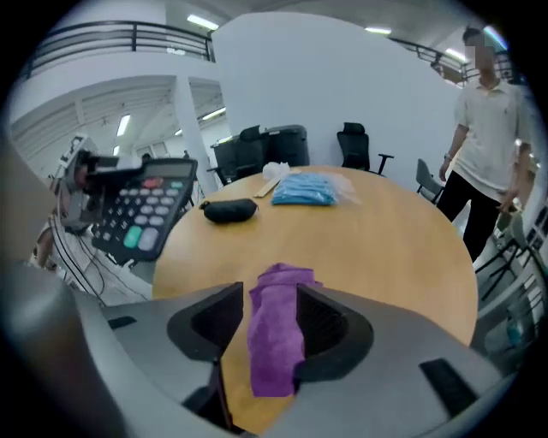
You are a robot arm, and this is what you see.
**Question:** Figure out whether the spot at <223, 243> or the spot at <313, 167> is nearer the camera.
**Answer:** spot at <223, 243>

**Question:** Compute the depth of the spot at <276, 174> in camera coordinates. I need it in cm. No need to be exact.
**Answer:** 58

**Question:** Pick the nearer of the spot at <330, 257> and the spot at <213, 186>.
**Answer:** spot at <330, 257>

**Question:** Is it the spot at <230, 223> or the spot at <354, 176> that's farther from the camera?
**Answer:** spot at <354, 176>

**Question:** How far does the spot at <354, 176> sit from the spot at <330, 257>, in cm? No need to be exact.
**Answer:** 55

